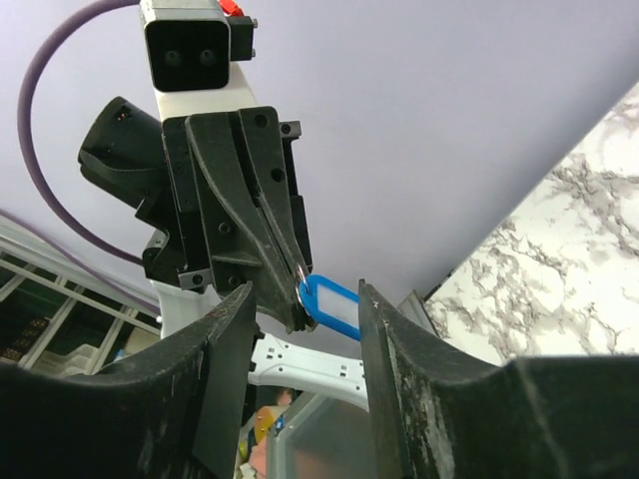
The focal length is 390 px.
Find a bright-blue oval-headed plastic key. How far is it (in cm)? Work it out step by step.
Location: (329, 303)
Endpoints: (322, 324), (343, 287)
Size in pixels = √((343 - 322)² + (324 - 287)²) = 43 px
Actual size ≈ 1.7 cm
Distance = focal length × actual size / size in pixels = 390 × 1.7 / 43 = 15.4 cm
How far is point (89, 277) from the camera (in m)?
0.712
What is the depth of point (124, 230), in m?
0.720
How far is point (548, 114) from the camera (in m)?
0.688
